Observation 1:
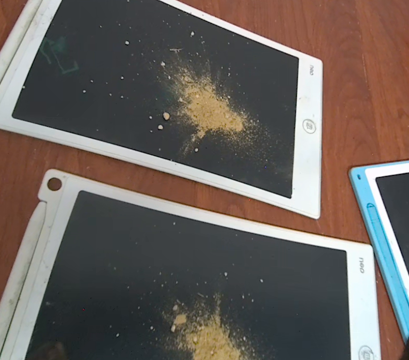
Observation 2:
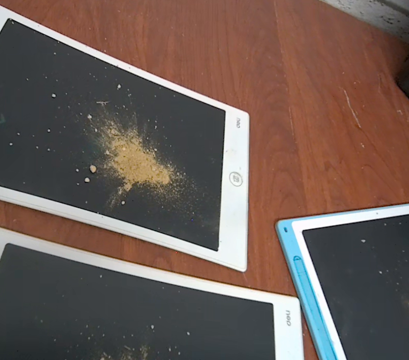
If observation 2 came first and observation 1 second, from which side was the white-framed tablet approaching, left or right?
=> left
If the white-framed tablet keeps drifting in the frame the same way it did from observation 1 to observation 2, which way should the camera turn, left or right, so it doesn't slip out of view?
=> left
